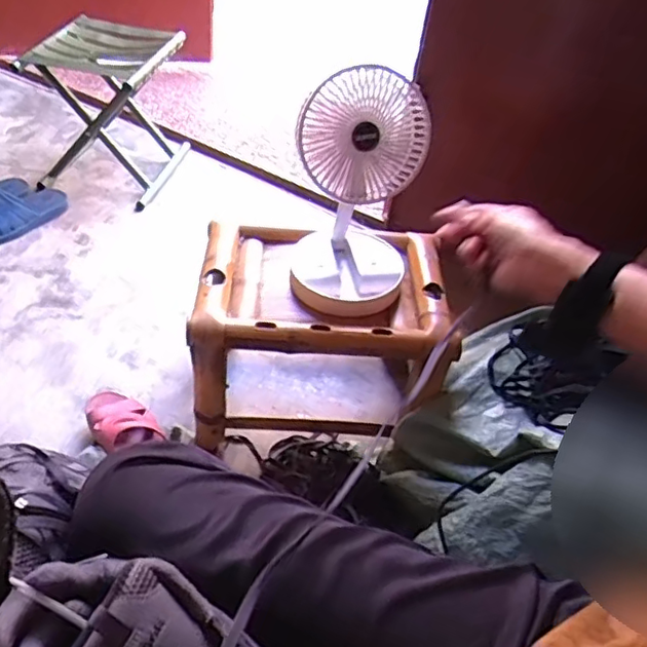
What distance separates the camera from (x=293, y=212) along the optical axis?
1555 millimetres

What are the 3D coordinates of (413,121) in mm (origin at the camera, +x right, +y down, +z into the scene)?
(109, -250, 779)

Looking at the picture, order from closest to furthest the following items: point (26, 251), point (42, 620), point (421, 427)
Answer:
point (42, 620) → point (421, 427) → point (26, 251)

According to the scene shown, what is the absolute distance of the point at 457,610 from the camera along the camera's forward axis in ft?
1.284

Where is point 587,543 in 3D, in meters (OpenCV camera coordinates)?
(0.302, 0.253, 0.737)

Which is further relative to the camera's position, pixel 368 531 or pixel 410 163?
pixel 410 163

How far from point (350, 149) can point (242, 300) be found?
26.8cm

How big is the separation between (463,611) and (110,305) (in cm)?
95.6

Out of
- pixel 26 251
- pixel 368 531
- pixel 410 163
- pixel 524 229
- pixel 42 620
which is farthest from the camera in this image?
pixel 26 251

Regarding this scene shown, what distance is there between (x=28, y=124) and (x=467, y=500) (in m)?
1.499

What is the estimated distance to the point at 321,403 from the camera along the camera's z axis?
3.505ft

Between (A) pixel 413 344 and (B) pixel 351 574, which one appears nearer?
(B) pixel 351 574

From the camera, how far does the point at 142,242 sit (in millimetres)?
1340

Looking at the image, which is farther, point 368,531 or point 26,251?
point 26,251

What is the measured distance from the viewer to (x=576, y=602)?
1.363 feet

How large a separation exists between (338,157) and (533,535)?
0.509 metres

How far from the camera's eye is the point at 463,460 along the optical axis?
0.835 m

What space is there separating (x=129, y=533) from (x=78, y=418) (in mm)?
647

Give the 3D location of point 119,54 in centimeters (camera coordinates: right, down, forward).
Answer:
(-46.7, -61.4, 139.2)

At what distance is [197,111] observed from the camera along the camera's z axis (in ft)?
6.042

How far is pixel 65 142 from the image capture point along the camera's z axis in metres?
1.575

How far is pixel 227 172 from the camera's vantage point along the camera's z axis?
1589 millimetres

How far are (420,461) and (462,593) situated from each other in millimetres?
486
